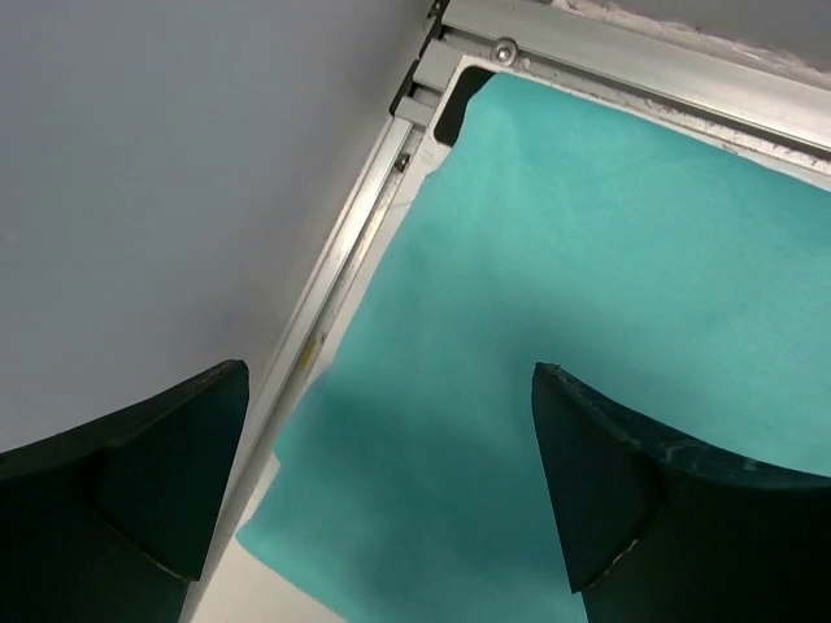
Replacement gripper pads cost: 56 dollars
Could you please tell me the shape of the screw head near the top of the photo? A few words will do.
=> Round
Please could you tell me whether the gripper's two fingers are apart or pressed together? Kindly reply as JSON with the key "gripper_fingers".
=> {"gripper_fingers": "apart"}
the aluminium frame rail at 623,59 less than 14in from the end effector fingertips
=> yes
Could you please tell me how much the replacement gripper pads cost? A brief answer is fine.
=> 56 dollars
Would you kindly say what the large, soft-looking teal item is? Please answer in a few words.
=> A piece of teal cloth
